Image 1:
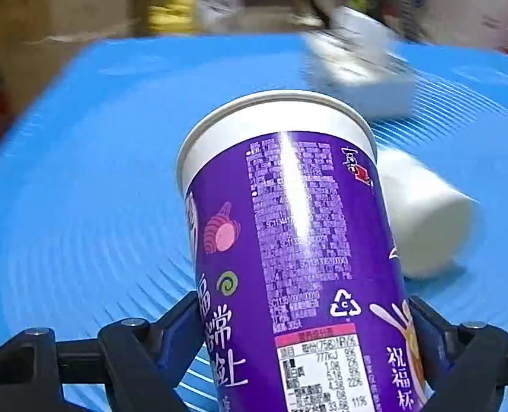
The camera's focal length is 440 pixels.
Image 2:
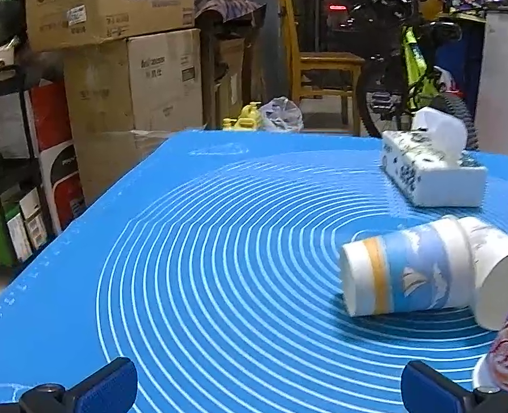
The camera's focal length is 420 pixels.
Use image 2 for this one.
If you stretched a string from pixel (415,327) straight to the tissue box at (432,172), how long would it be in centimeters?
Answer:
It comes to 19.3 centimeters.
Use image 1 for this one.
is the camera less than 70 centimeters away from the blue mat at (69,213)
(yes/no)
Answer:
Yes
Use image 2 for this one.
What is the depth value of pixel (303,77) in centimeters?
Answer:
Approximately 203.3 centimeters.
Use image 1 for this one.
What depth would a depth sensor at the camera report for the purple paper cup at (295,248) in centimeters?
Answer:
Estimated at 10.9 centimeters.
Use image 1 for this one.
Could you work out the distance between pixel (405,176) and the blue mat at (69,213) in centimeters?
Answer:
Estimated: 24.6 centimeters.
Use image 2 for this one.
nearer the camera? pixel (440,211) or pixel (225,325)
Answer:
Pixel (225,325) is the nearer one.
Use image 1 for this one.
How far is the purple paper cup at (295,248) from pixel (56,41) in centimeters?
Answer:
The distance is about 96.9 centimeters.
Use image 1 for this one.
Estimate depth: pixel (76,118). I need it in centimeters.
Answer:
Close to 43.5 centimeters.
